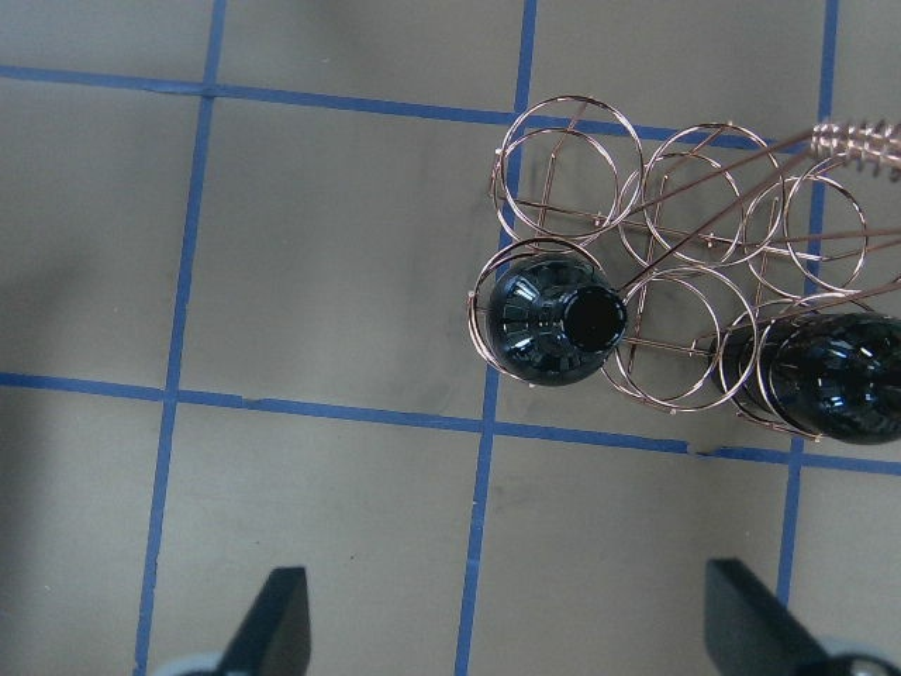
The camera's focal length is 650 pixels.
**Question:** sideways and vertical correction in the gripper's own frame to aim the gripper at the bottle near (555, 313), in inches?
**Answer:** It's 1.1 inches right and 2.3 inches up in the gripper's frame.

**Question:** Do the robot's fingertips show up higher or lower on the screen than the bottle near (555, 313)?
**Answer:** In the picture, the robot's fingertips appear lower than the bottle near (555, 313).

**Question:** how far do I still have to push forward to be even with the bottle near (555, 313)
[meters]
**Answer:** Around 0.104 meters to go.

